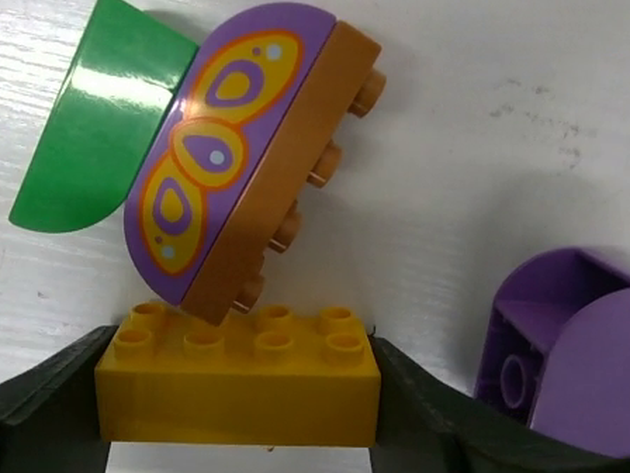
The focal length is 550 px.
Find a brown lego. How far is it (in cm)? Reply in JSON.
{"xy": [342, 82], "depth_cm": 10.0}
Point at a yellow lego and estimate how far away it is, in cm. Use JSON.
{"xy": [273, 376], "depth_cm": 12.0}
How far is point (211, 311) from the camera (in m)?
0.116
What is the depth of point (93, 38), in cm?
9.8
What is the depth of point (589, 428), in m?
0.124
